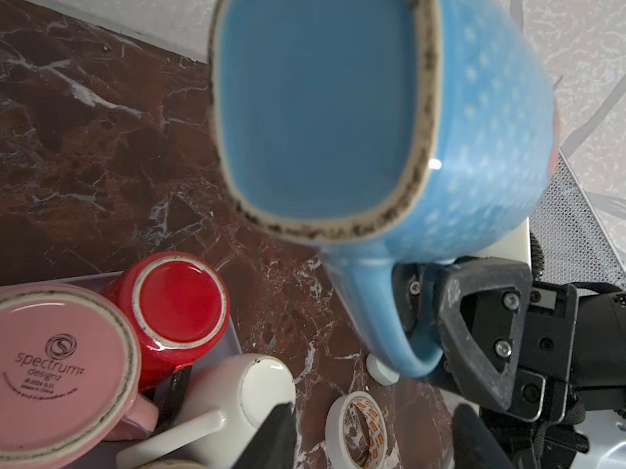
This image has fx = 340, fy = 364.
> Which of the spot at (253, 390) and the spot at (26, 64) is the camera farther from?
spot at (26, 64)
> what's the gap in depth from the spot at (320, 69) to the spot at (135, 250)
Use mm. A rough figure will do. Leave out the unit.
315
> I need the depth offset of the spot at (5, 66) relative to the spot at (456, 344), please. Use mm. A rough figure will do. Leave out the unit.
248
